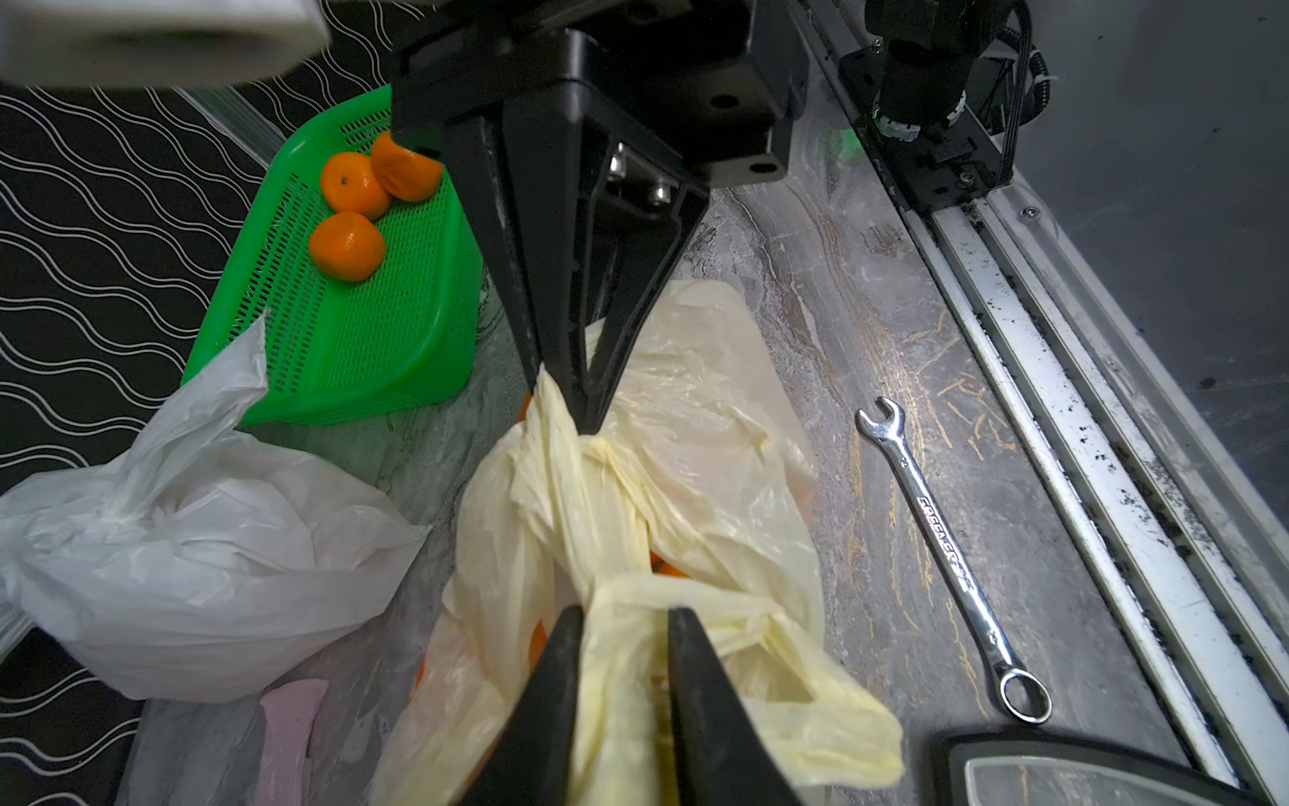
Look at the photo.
Input: I'm about to grab the orange located at (351, 189). How wide is it, in centimeters? Return JSON.
Output: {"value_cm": 6.3}
Input: which is deeper the orange located at (351, 189) or the white bag located at (195, 561)
Return JSON.
Output: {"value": "orange"}
Input: Roughly how far is the white bag located at (195, 561) from the orange located at (351, 189) in the actual scene, in centimeters? Return JSON.
Output: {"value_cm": 43.0}
